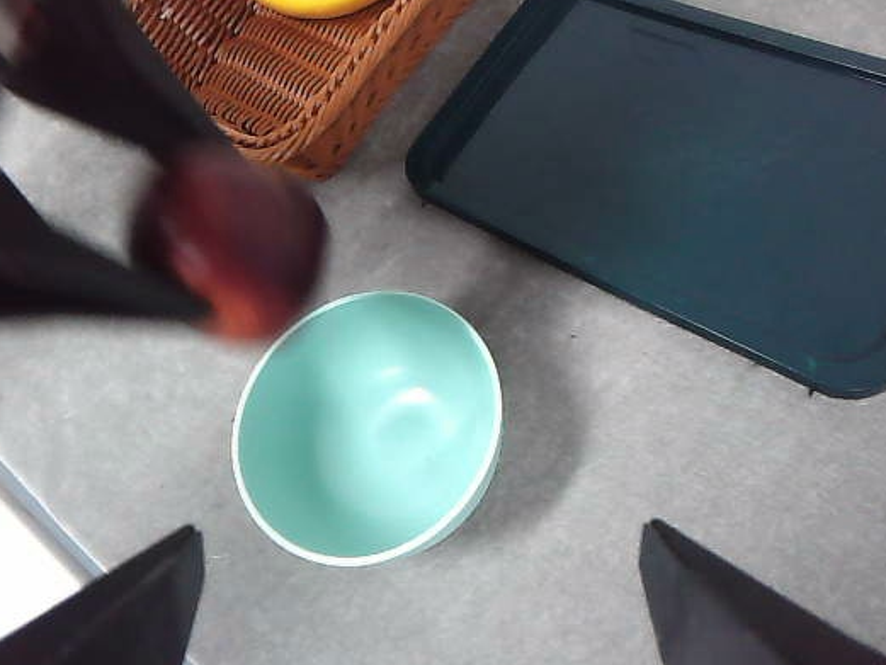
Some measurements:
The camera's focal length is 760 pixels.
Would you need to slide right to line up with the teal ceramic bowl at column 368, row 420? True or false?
False.
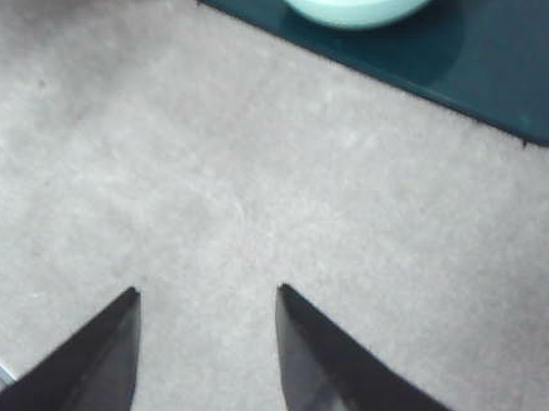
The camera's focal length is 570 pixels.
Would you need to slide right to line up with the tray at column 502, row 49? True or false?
True.
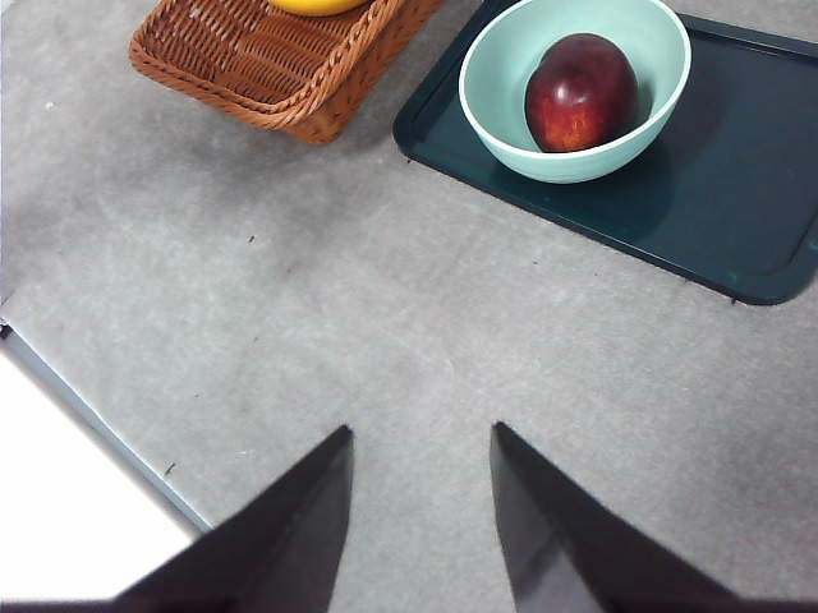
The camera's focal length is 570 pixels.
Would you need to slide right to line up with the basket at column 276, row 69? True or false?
False.
